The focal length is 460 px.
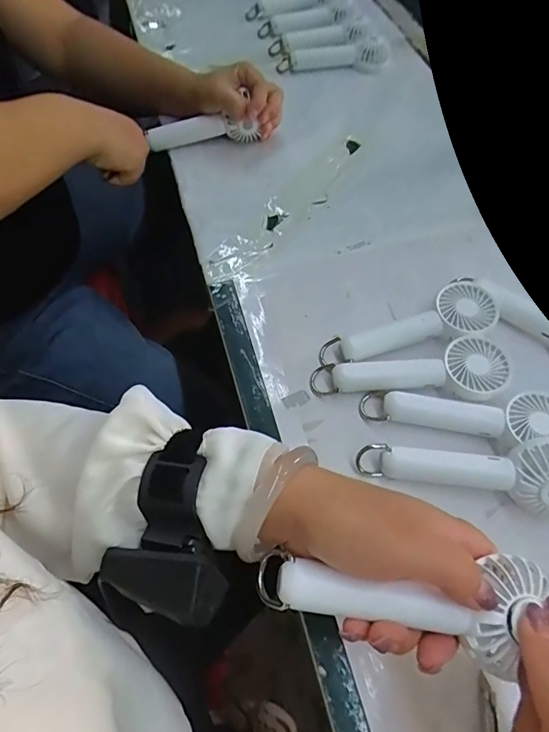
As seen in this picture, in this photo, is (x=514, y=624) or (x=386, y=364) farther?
(x=386, y=364)

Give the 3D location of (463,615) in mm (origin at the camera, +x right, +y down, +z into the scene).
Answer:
(94, 124, 228)

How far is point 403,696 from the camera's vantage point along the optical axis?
0.307 m

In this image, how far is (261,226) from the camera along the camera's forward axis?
0.499 metres

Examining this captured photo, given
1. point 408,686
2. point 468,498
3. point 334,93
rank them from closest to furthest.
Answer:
point 408,686 → point 468,498 → point 334,93

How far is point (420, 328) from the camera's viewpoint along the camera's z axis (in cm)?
41.5

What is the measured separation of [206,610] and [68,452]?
0.116 meters

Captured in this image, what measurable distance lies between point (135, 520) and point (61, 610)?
8.4cm

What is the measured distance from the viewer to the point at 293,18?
71.3 cm

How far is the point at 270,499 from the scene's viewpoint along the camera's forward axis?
237 millimetres

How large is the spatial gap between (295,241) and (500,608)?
38.1 cm

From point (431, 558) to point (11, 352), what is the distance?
0.567 meters

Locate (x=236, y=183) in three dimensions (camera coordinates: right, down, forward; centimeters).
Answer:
(-4.4, -21.2, 53.2)

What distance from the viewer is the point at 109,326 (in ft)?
2.128

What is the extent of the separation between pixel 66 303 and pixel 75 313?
2.2cm

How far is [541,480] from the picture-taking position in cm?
33.0

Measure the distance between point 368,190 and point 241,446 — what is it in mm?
396

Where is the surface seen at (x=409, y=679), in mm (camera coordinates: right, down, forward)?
(92, 213, 311)

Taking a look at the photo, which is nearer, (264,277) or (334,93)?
(264,277)

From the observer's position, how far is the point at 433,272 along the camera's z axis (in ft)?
1.590

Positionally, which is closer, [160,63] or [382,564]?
[382,564]

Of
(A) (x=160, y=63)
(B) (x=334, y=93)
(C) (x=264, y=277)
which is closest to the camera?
(C) (x=264, y=277)

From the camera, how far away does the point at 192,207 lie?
502mm
